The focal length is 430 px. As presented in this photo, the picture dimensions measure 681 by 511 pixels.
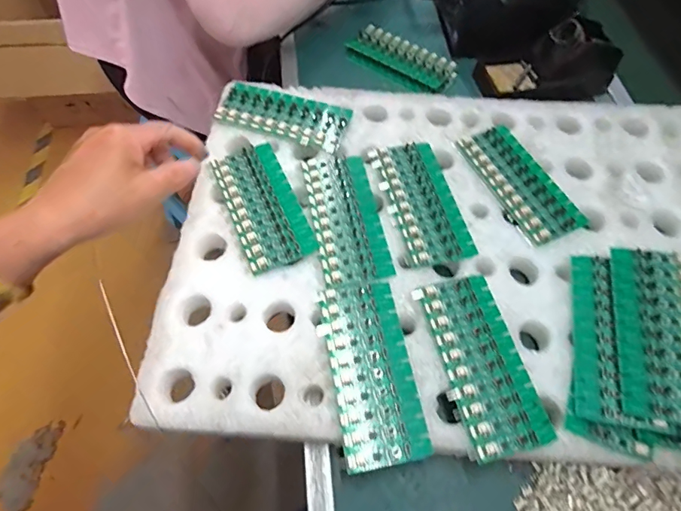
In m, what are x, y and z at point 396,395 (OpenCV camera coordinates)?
(0.042, 0.105, 0.327)

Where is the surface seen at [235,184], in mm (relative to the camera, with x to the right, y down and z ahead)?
(-100, -69, 418)

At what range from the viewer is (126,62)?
700 mm

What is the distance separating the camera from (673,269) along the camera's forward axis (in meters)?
0.352

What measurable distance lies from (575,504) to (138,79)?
31.57 inches

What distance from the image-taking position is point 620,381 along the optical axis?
31.8 cm

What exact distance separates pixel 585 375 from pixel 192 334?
310 mm

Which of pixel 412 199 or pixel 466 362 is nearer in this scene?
pixel 466 362

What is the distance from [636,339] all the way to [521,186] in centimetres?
17.1

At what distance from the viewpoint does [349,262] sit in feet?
1.255

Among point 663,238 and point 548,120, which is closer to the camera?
point 663,238

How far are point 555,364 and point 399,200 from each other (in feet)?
0.631

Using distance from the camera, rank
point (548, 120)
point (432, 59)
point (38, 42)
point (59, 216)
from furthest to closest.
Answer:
point (38, 42) → point (432, 59) → point (548, 120) → point (59, 216)

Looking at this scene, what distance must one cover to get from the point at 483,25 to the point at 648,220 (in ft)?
0.996

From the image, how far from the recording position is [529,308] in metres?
0.370

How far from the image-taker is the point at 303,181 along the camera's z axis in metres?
0.423

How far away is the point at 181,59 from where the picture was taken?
710 mm

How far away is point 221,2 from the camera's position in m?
0.472

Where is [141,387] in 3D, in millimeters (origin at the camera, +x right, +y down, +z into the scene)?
(-152, 101, 333)

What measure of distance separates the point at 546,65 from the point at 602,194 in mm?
184

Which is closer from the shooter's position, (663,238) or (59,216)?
(59,216)

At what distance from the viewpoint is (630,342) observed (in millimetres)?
329

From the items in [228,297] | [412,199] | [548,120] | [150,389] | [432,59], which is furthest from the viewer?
[432,59]
